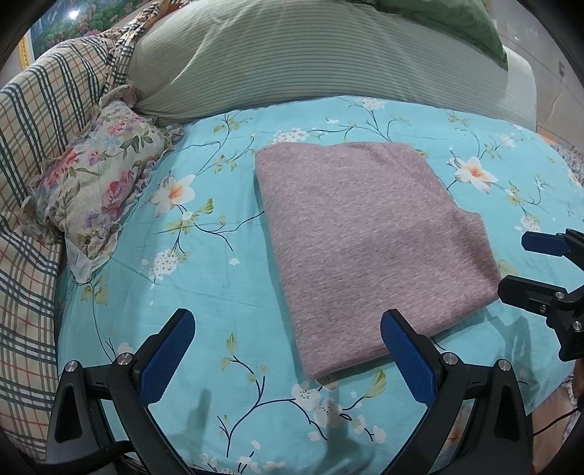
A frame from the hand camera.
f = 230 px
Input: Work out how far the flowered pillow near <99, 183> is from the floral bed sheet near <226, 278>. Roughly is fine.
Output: approx 0.33 m
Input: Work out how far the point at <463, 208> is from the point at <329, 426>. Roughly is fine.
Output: approx 0.35 m
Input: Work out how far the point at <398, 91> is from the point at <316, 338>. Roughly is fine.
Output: approx 0.61 m
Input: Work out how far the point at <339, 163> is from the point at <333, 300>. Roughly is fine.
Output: approx 0.19 m
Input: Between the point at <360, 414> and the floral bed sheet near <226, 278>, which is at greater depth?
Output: Looks like the floral bed sheet near <226, 278>.
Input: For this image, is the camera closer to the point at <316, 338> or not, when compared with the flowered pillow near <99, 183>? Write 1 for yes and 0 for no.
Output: 1
